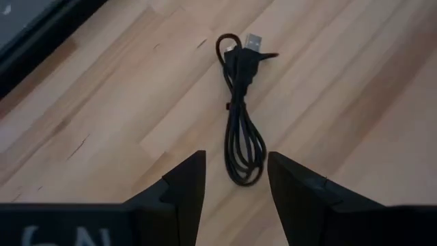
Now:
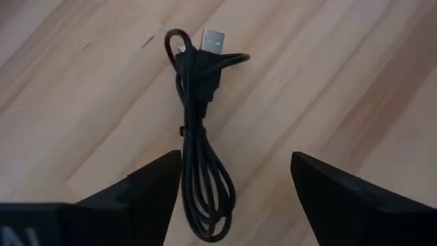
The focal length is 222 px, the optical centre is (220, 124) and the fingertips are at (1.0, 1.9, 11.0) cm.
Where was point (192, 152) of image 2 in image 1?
[236, 121]
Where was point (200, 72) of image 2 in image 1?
[245, 62]
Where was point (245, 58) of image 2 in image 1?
[275, 55]
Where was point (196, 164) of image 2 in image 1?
[237, 130]
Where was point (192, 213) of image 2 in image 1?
[233, 164]
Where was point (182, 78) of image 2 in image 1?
[232, 67]
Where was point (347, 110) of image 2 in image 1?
[348, 102]
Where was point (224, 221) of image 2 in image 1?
[258, 169]
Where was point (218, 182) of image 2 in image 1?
[254, 142]
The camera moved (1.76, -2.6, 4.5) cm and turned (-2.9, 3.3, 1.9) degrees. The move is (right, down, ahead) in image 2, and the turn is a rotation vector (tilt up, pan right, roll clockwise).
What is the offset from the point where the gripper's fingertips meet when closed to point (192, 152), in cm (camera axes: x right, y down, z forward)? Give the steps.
Match in image 1: (236, 121)
Lens distortion: small
With the camera's turn undone = (236, 121) rotated by (2.9, -3.3, -1.9) degrees = (223, 109)
Shift in y = 109 - 152 = -43 px
Pixels from centre = 109 - 124 = -15 px
Depth = (focal length * move down - pixels from centre * move ahead) / shift = (222 * (-2.6) - (-15) * 4.5) / (-43) = (-577.2 - (-67.5)) / (-43) = -509.7 / (-43) = 11.9 cm
Right of the camera = (x - centre x) * depth / focal length = (192 - 220) * 11.9 / 222 = -1.5 cm
Down from the camera = (y - centre y) * depth / focal length = (152 - 124) * 11.9 / 222 = 1.5 cm
From the fingertips = (right, down, depth) - fingertips = (-1.5, 1.5, 11.9) - (1.0, 1.9, 11.0) = (-2.5, -0.4, 0.9) cm
Is that point where the fingertips would close? maybe
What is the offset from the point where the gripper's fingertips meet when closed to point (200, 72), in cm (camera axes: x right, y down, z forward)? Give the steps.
Match in image 1: (245, 62)
Lens distortion: small
With the camera's turn undone = (245, 62) rotated by (2.9, -3.3, -1.9) degrees = (230, 49)
Shift in x = 230 - 200 = 30 px
Pixels from centre = 230 - 220 = 10 px
Depth = (focal length * move right - pixels from centre * move ahead) / shift = (222 * 1.76 - 10 * 4.5) / 30 = (390.72 - 45) / 30 = 345.72 / 30 = 11.5 cm
Right of the camera = (x - centre x) * depth / focal length = (200 - 220) * 11.5 / 222 = -1.0 cm
Down from the camera = (y - centre y) * depth / focal length = (72 - 124) * 11.5 / 222 = -2.7 cm
From the fingertips = (right, down, depth) - fingertips = (-1.0, -2.7, 11.5) - (1.0, 1.9, 11.0) = (-2.0, -4.6, 0.5) cm
Is that point where the fingertips would close? no
